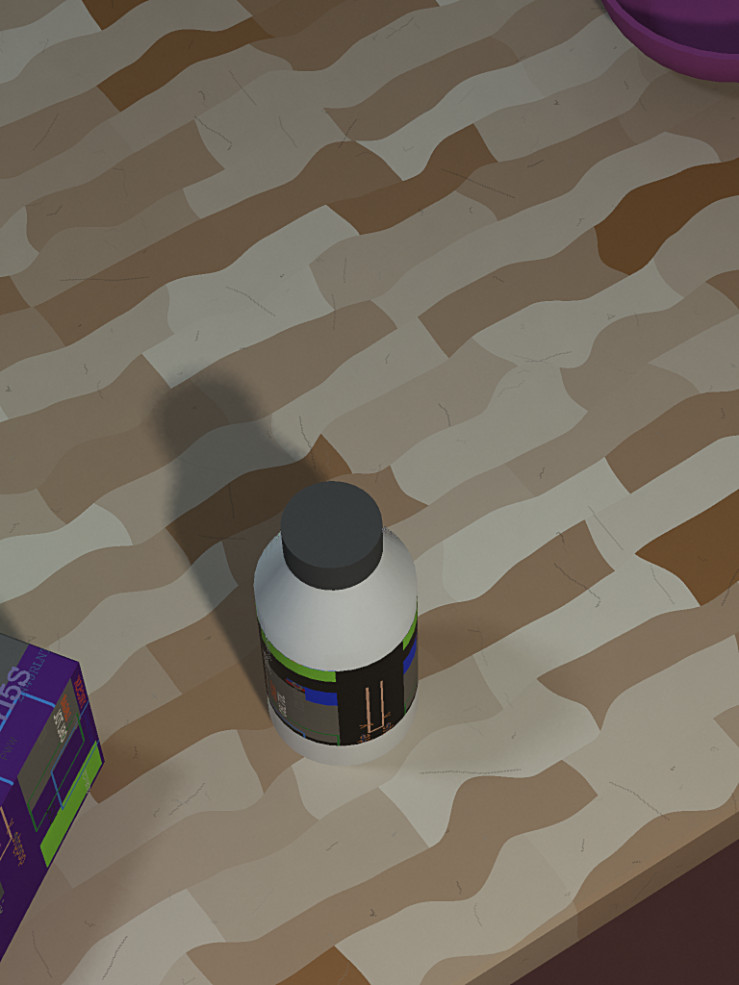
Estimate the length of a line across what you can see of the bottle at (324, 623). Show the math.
Real span ≈ 4.9 cm
Endpoints: (257, 624), (416, 622)
Apparent span = √((416 − 257)² + (624 − 622)²) = 159 px
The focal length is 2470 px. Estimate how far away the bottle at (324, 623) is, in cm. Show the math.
Distance from the camera = focal length × real span / apparent span = 2470 × 4.9 / 159 = 76.1 cm
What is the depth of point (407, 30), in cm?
97.5
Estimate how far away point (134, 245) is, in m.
0.921
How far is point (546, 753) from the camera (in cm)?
80.6
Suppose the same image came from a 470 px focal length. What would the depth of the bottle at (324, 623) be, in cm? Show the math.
Distance from the camera = focal length × real span / apparent span = 470 × 4.9 / 159 = 14.5 cm
